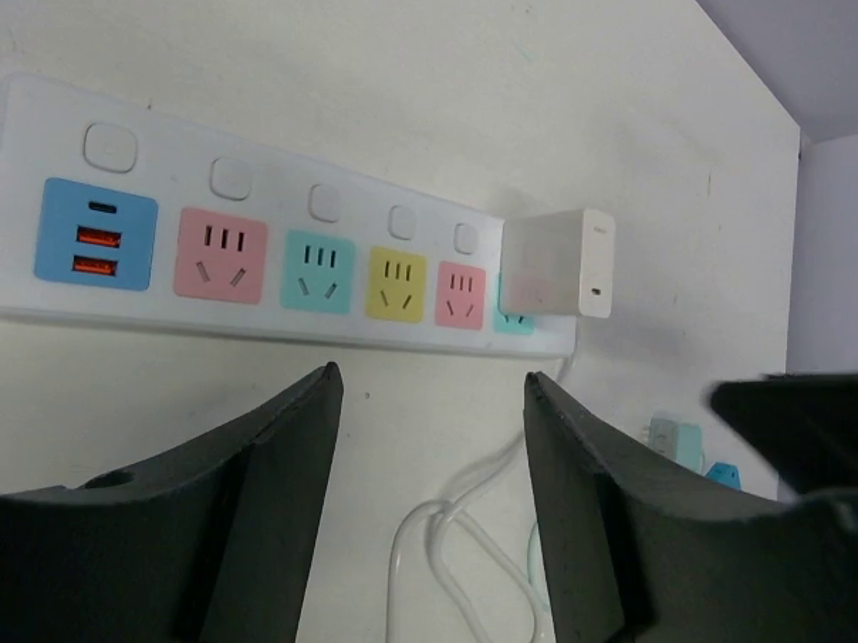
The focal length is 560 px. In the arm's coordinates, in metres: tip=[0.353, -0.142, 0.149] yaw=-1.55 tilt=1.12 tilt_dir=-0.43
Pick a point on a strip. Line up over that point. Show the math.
Strip: at (272, 163)
Spot straight below the gripper: (239, 367)
Offset right in the picture: about -0.003 m
Offset up in the picture: about 0.085 m
Picture right, in the arm's axes = (cos(yaw), sin(yaw)) = (cos(-1.55), sin(-1.55)) = (0.021, -1.000)
Picture up, in the arm's axes = (-sin(yaw), cos(yaw)) = (1.000, 0.021)
Move = offset right * picture right + offset up * picture up = -0.003 * (0.021, -1.000) + 0.085 * (1.000, 0.021) = (0.085, 0.005) m
New position = tip + move = (0.353, -0.142) + (0.085, 0.005) = (0.438, -0.137) m
Length of the move = sqrt(0.085^2 + 0.005^2) = 0.085 m
Lined up to begin with (within 0.02 m)? 0.085 >= 0.02, so no
